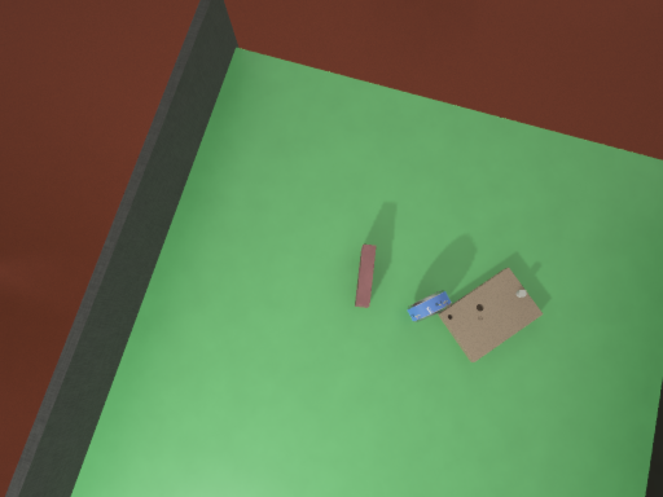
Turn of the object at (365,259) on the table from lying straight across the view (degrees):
83°
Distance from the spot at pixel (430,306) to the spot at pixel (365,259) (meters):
0.156 m
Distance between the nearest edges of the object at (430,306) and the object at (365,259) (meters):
0.077 m
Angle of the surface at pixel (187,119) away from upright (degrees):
0°
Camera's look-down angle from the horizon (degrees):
79°
